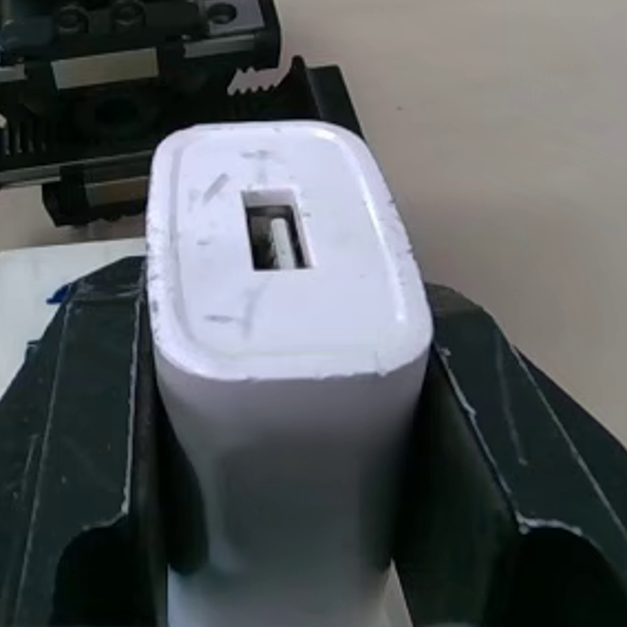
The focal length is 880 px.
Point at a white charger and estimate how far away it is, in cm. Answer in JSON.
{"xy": [285, 299], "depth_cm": 7.3}
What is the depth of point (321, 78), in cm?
16.8
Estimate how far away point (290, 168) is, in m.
0.087
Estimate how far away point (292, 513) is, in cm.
7.5
